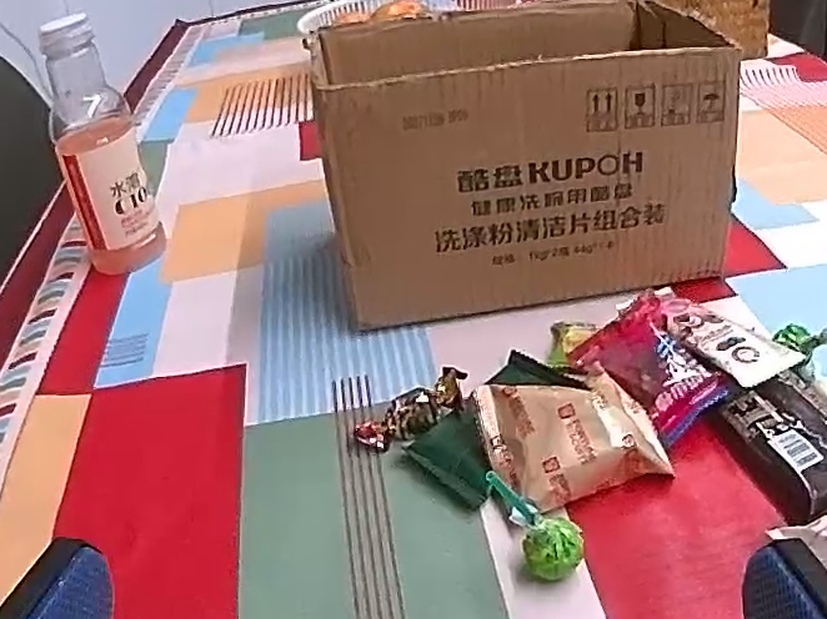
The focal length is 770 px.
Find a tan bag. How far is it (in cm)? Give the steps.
Location: (567, 439)
Edge pixels: (556, 386), (591, 496)
Size in pixels = √((591 - 556)² + (496 - 386)²) = 115 px
Physical size ≈ 5.1 cm
Depth = focal length · physical size / size in pixels = 770 · 5.1 / 115 = 34.1 cm
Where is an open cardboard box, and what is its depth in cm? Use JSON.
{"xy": [524, 176], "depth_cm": 40.4}
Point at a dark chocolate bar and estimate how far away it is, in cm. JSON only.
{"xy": [805, 446], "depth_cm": 32.2}
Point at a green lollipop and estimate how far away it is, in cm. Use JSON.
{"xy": [547, 548], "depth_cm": 29.3}
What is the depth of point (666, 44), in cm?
47.4
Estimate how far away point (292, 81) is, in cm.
88.4
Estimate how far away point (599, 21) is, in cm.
49.7
